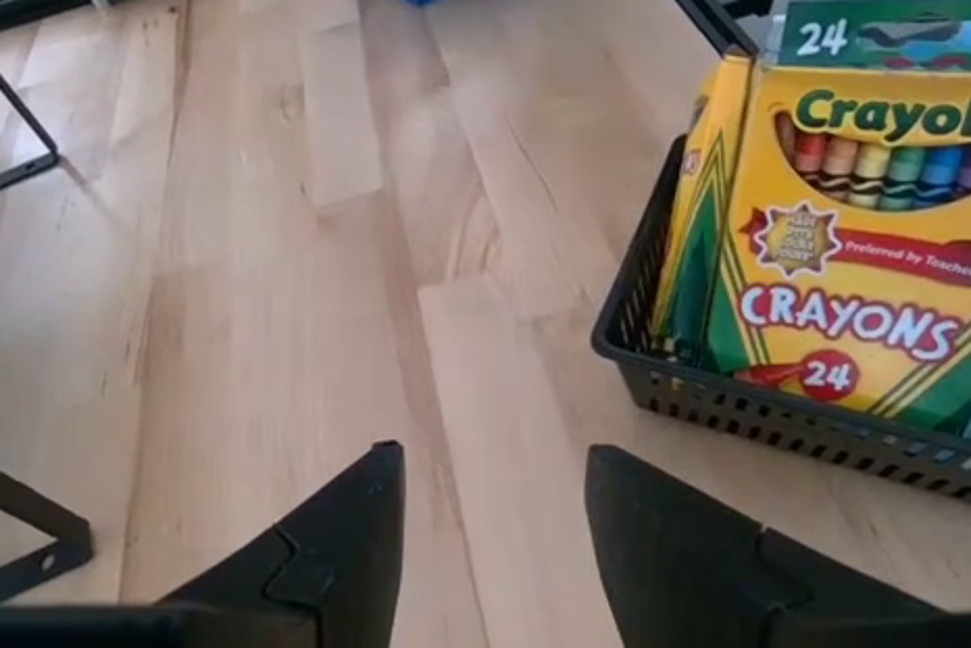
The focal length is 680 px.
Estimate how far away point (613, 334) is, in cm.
23.0
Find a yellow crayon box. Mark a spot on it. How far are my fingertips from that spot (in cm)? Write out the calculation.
Where the fingertips would meet: pixel (501, 480), depth ≈ 11.0 cm
Yellow crayon box: pixel (907, 167), depth ≈ 17.2 cm
Forward = object depth − fingertip depth = 17.2 − 11.0 = 6.2 cm
Right of the fingertips ≈ 11.0 cm
Down from the fingertips ≈ -6.9 cm
Total distance = √(forward² + right² + down²) = √(6.2² + 11.0² + (-6.9)²) = 14.4 cm
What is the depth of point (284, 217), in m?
0.372
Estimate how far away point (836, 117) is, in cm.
17.6
